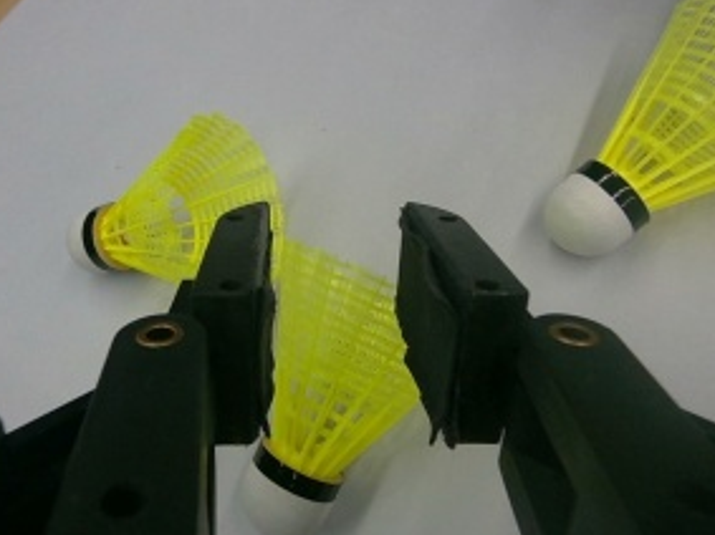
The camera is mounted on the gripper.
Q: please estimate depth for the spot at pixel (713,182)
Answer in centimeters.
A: 17.1 centimeters.
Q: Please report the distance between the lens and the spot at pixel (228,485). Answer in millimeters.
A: 174 millimeters.
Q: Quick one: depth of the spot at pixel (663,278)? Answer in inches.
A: 7.3 inches.
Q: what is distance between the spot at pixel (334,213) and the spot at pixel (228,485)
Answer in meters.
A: 0.106 meters.
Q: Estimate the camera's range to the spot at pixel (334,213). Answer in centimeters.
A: 21.6 centimeters.
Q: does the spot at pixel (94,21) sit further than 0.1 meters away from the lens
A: Yes.
